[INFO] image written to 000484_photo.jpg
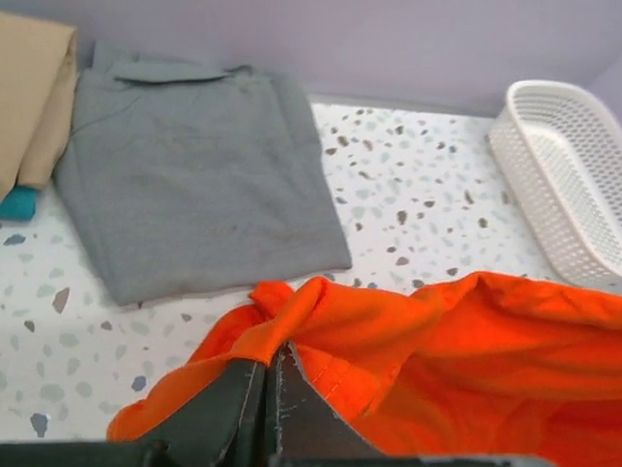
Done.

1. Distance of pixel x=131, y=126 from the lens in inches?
Estimated at 22.6 inches.
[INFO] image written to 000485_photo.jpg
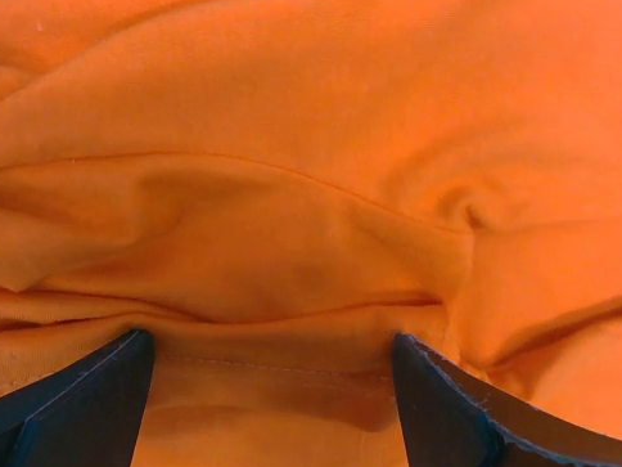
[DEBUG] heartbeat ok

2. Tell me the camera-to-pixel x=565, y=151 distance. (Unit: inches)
6.3 inches, roughly.
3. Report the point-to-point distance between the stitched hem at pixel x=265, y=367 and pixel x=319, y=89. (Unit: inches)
I'd say 3.3 inches.
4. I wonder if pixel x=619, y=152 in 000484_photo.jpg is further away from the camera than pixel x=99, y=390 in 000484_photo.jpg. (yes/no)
yes
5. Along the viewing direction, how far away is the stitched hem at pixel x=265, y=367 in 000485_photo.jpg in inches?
Its depth is about 6.0 inches.
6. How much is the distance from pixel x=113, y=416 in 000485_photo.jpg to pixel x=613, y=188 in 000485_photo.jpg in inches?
Around 6.4 inches.
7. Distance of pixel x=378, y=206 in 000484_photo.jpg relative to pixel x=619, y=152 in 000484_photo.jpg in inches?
Looks like 18.4 inches.
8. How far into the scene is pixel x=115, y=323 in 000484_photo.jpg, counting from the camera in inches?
19.0 inches from the camera.
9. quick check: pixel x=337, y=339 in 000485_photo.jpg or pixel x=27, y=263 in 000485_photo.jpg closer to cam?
Pixel x=27, y=263 in 000485_photo.jpg is in front.
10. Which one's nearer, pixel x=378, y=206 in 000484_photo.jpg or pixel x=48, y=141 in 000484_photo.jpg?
The nearer one is pixel x=48, y=141 in 000484_photo.jpg.
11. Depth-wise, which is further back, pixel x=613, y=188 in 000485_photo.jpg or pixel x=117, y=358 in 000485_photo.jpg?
Farther: pixel x=613, y=188 in 000485_photo.jpg
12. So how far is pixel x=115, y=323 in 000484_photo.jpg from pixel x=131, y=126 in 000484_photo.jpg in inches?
Somewhere around 9.0 inches.
